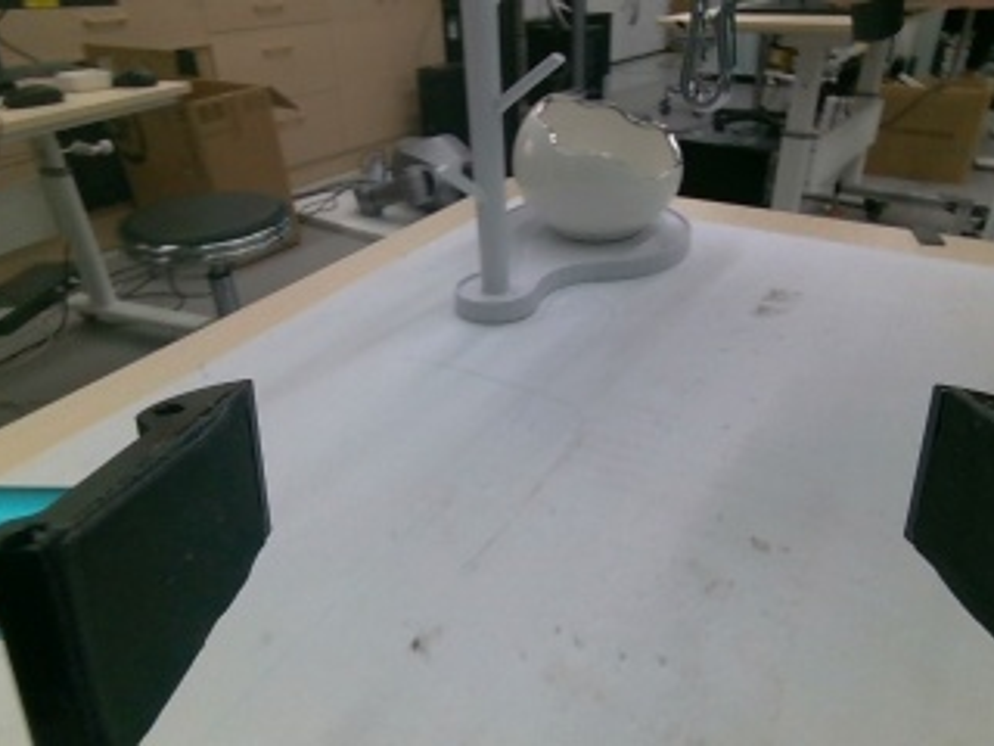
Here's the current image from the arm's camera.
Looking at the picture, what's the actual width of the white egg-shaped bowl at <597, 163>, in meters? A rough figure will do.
0.13 m.

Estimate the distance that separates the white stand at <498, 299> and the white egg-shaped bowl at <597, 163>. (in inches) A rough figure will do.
5 in.

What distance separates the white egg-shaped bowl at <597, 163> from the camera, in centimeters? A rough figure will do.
49 cm.

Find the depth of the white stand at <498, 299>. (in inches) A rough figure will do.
18 in.

